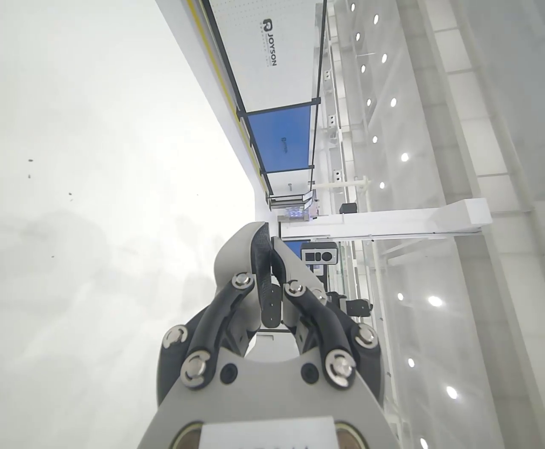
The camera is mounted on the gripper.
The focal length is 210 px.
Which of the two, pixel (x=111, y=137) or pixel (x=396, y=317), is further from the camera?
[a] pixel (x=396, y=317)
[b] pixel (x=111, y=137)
[a]
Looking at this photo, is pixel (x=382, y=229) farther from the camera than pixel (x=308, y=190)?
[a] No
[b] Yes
[a]
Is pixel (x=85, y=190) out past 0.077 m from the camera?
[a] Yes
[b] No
[a]
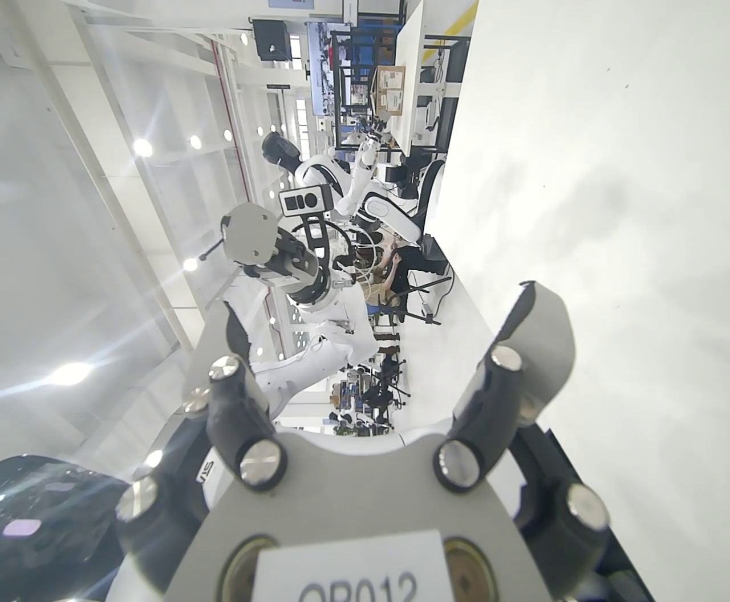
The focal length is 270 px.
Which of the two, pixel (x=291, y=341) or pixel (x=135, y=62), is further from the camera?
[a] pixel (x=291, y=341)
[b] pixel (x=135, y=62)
[a]
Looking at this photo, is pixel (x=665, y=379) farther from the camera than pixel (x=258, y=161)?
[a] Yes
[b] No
[b]
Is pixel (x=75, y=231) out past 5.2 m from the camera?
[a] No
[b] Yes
[a]
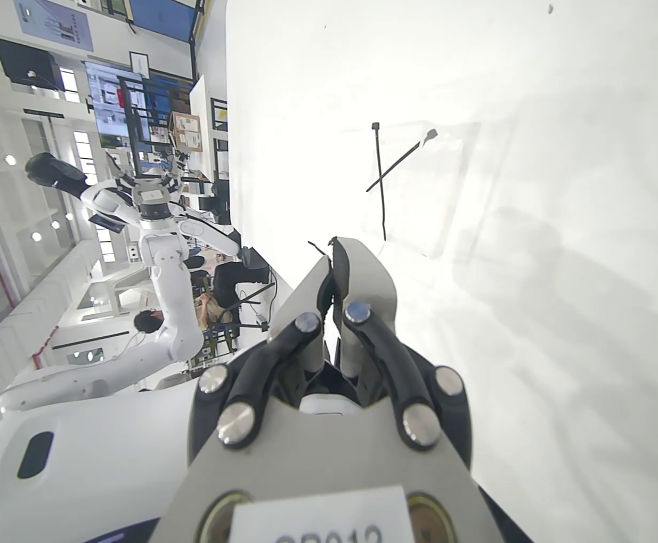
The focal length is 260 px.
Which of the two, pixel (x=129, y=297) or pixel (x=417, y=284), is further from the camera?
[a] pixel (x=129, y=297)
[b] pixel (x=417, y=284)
[a]
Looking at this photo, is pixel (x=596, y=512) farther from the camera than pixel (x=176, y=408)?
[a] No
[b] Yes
[a]
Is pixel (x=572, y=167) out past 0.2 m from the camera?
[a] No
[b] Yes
[a]
